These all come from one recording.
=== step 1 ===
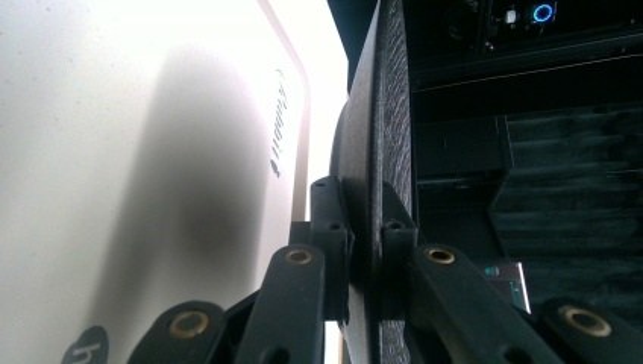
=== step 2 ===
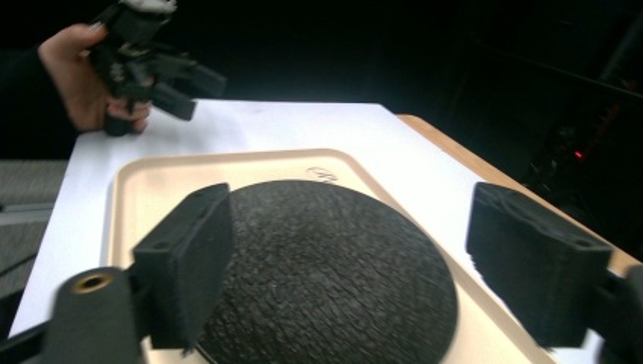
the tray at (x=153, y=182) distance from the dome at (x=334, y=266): 20.5 centimeters
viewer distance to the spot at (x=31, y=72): 33.7 centimeters
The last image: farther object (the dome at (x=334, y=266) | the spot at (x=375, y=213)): The spot at (x=375, y=213)
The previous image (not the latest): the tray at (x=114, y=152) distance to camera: 14.2 centimeters
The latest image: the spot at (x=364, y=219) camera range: 30.9 centimeters
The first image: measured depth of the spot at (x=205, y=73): 20.5 centimeters
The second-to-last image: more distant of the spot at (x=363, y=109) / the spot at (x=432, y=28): The spot at (x=432, y=28)
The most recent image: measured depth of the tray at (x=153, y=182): 33.3 centimeters
